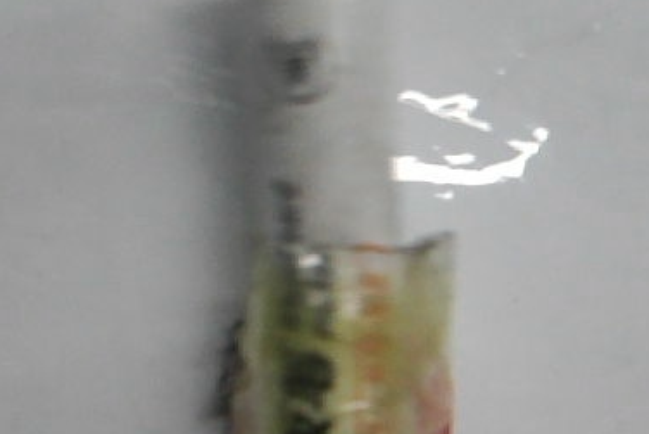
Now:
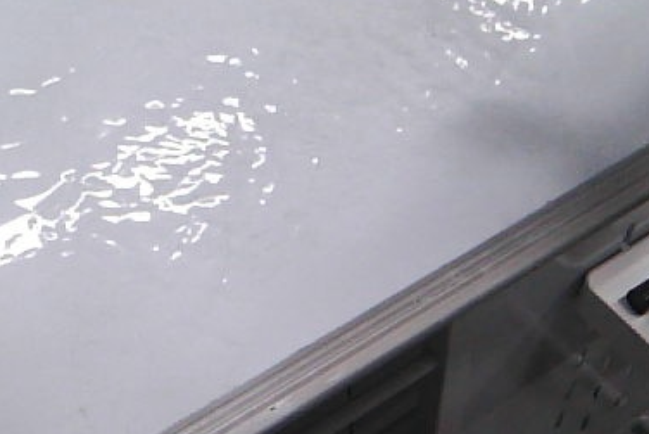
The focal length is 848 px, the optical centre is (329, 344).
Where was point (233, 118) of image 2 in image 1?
out of view
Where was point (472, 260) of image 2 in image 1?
out of view
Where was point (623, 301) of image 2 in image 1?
out of view
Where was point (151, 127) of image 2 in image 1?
out of view
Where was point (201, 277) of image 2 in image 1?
out of view
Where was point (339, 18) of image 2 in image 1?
out of view
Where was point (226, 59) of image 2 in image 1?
out of view
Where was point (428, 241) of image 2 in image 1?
out of view
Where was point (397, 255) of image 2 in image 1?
out of view
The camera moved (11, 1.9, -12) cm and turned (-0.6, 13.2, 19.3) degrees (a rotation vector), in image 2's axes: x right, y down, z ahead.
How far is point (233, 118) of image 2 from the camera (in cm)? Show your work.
Match in image 1: out of view, so can't triangulate
Depth: about 27.9 cm
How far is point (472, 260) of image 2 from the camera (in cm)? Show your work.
Match in image 1: out of view, so can't triangulate
Depth: about 32.8 cm
